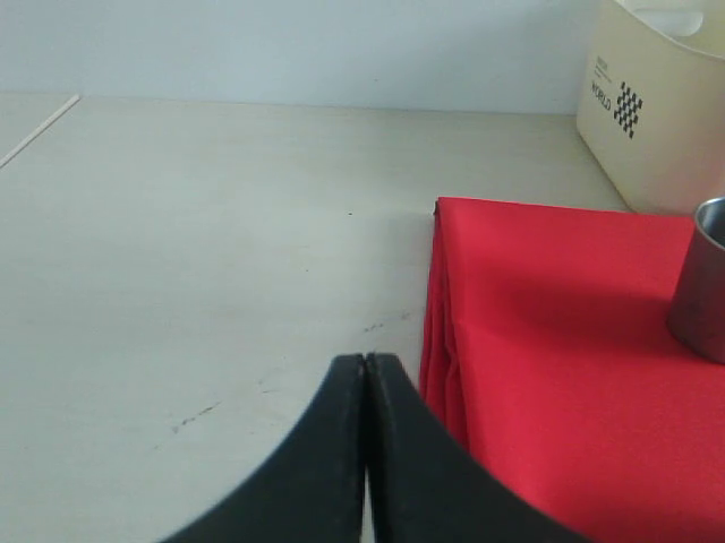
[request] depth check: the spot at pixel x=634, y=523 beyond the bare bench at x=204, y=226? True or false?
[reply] false
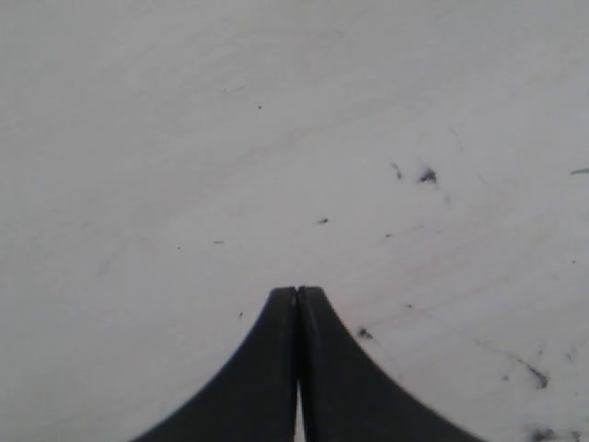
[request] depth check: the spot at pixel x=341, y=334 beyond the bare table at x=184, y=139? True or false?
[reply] false
